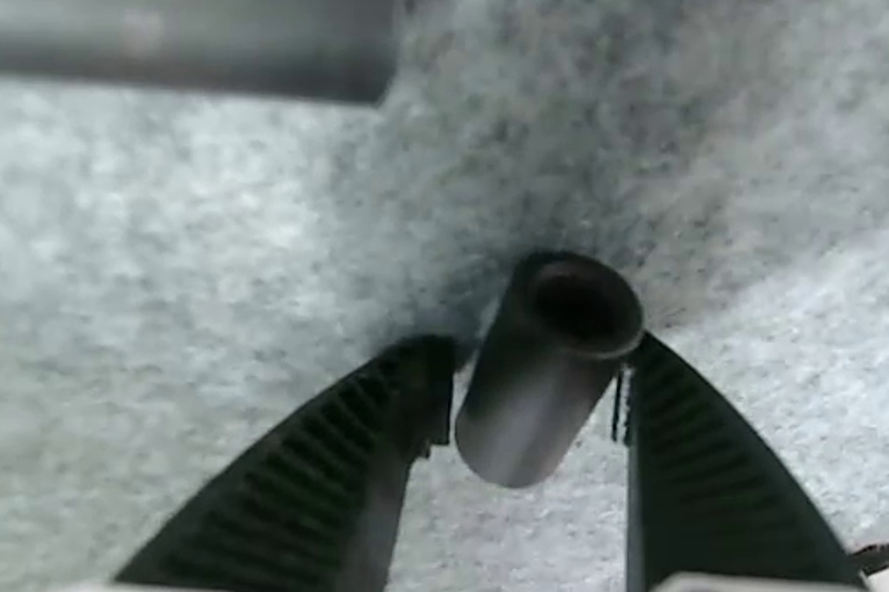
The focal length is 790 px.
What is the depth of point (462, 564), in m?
0.179
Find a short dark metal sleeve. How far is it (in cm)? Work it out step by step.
Pixel: (517, 420)
Edge pixels: (482, 344), (599, 396)
Size in the image = √((599 - 482)² + (396 - 344)²) = 128 px
Physical size ≈ 1.7 cm
Depth = focal length × physical size / size in the image = 790 × 1.7 / 128 = 10.5 cm
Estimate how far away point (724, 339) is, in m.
0.129
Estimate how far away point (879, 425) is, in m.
0.169
